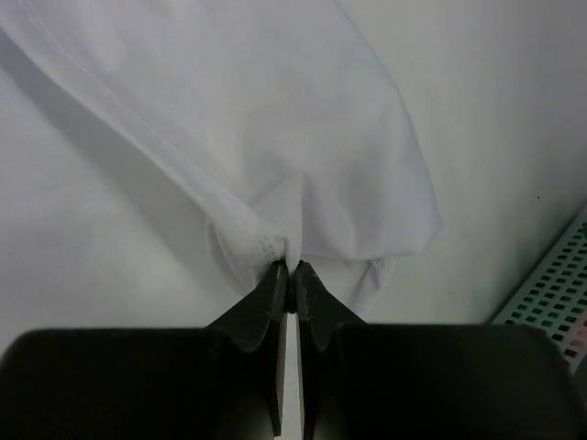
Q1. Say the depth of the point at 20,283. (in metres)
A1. About 0.145 metres

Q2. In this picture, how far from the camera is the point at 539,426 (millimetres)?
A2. About 28 millimetres

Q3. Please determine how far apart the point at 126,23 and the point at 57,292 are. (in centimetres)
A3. About 11.3 centimetres

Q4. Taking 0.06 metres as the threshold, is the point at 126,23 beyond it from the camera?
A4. Yes

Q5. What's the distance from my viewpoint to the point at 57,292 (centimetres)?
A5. About 15.3 centimetres

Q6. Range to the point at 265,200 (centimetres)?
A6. About 16.9 centimetres

